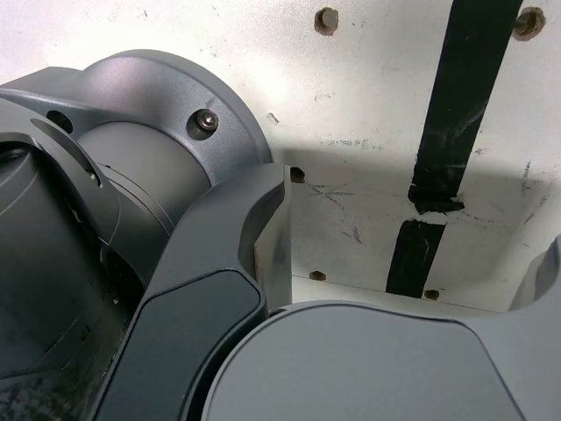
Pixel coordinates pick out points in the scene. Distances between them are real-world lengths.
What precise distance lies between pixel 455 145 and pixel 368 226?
5.3cm

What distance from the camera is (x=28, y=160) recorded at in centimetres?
7.5

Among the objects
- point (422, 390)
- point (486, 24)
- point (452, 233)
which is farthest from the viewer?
point (452, 233)

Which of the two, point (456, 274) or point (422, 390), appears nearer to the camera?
point (422, 390)

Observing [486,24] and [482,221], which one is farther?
[482,221]

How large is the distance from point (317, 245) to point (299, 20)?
106 mm

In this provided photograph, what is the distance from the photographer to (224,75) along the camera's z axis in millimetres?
135

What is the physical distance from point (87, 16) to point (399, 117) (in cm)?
12.8

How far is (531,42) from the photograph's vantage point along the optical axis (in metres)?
0.105

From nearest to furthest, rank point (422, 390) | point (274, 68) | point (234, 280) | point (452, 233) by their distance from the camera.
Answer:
point (422, 390), point (234, 280), point (274, 68), point (452, 233)

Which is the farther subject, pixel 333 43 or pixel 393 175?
pixel 393 175

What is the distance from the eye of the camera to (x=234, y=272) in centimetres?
7.5

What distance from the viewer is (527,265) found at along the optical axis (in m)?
0.156

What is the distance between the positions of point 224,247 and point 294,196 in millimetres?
87

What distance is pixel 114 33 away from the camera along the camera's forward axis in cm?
13.5

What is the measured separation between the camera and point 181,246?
0.083 metres

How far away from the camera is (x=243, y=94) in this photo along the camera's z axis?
138mm

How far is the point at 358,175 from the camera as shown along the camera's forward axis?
149 millimetres

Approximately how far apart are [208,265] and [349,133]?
8.7 centimetres

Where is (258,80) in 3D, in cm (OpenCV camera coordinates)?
(-0.8, -5.1, 13.3)

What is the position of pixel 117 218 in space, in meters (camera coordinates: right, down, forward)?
(-0.046, 0.002, 0.099)

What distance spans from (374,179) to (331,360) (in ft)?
0.347

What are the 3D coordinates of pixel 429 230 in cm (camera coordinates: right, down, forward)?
(7.0, 0.9, 15.8)
